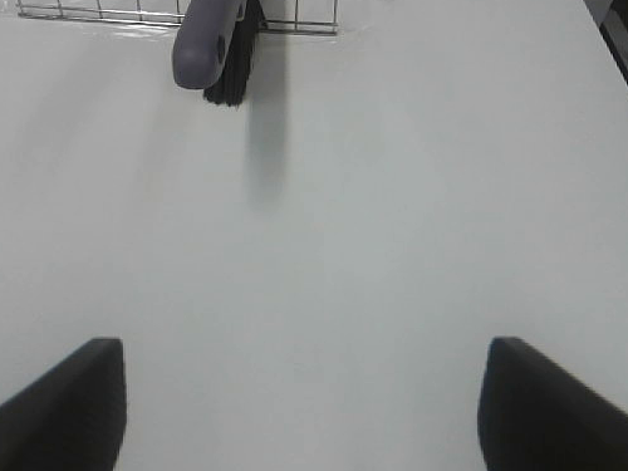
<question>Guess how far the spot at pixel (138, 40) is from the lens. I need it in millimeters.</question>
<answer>approximately 576 mm</answer>
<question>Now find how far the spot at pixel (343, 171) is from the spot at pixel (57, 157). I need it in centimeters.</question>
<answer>approximately 21.8 cm</answer>
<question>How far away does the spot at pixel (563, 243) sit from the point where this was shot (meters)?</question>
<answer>approximately 0.446 m</answer>
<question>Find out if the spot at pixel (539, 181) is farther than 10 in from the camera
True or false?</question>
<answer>true</answer>
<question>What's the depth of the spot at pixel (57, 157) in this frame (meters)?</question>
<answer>approximately 0.476 m</answer>
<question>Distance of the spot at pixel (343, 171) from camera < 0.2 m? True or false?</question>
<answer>false</answer>
